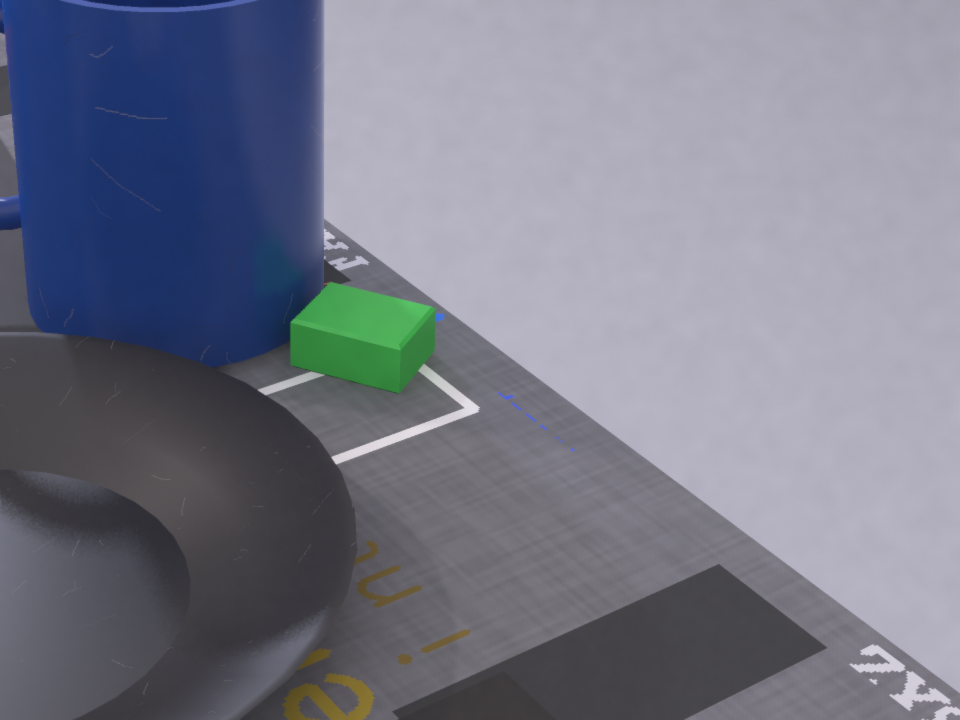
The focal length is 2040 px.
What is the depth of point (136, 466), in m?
0.537
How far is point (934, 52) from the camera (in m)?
2.933
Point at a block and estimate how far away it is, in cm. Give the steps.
Position in the image: (363, 337)
Opposite edges: (293, 319), (431, 354)
Span in pixels = √((431 − 293)² + (354 − 319)²) = 142 px
Actual span ≈ 4.3 cm
Distance = focal length × actual span ÷ span in pixels = 2040 × 4.3 ÷ 142 = 61.8 cm
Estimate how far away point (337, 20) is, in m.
2.939
